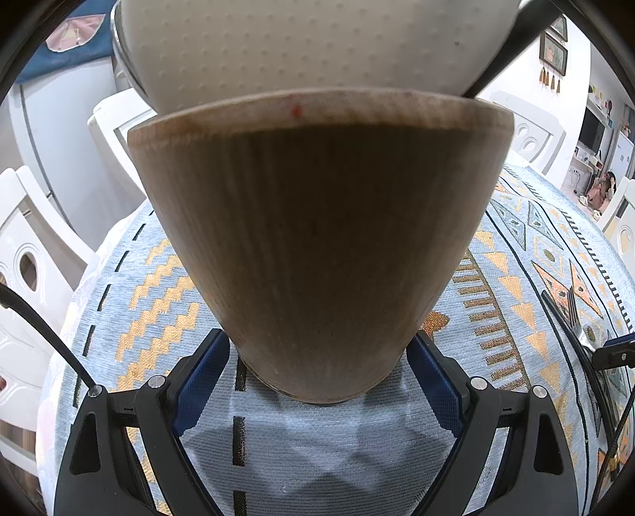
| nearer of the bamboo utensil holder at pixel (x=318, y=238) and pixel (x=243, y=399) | bamboo utensil holder at pixel (x=318, y=238) |
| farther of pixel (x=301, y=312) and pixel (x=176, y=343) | pixel (x=176, y=343) |
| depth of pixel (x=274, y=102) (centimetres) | 2.9 |
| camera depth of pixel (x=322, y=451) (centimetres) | 8.9 |
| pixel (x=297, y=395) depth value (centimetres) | 10.1 |
